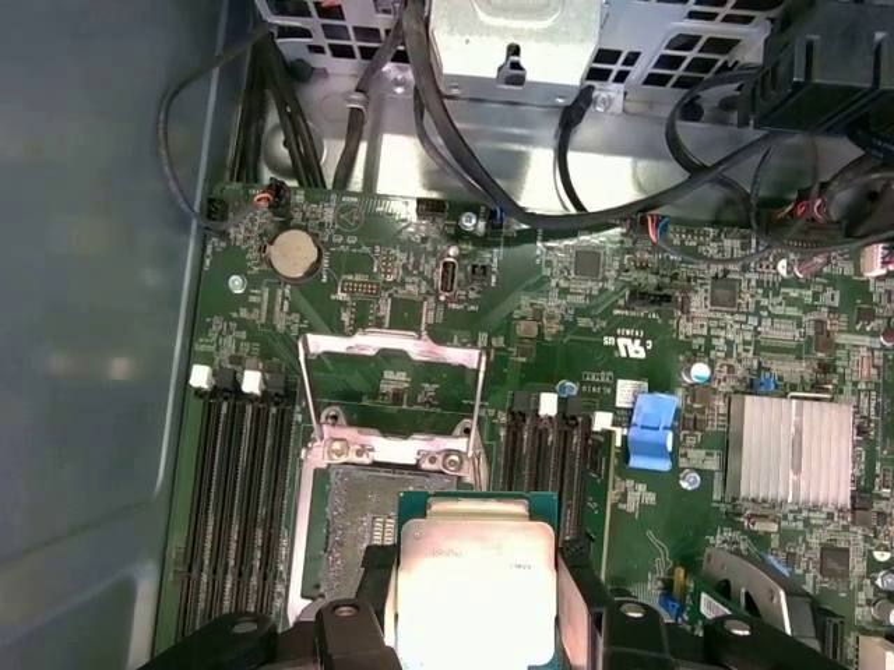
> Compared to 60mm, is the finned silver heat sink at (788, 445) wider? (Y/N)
N
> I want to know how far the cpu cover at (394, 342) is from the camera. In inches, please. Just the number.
9.0
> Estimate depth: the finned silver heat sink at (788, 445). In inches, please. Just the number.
8.5
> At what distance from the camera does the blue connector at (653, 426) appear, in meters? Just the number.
0.225
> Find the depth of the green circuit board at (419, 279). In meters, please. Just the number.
0.233
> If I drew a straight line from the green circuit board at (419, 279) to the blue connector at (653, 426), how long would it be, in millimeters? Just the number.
113
